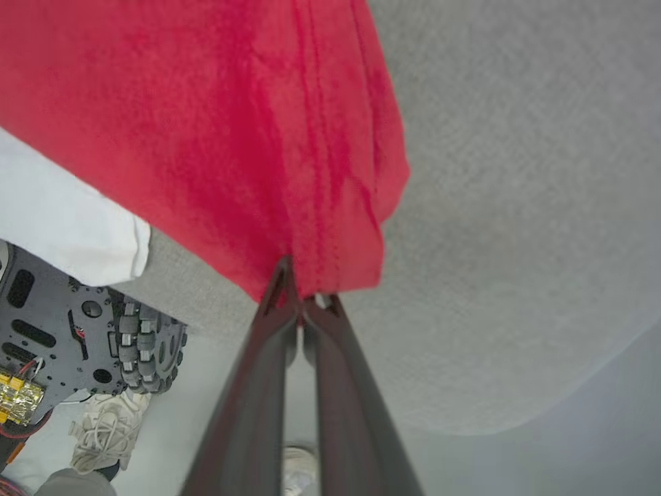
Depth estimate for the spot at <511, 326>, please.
I'd estimate 20.8 cm.
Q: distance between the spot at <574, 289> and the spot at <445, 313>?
That's roughly 7.7 cm.
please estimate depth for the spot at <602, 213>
Close to 19.1 cm.
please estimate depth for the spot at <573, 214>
The depth is 18.7 cm.
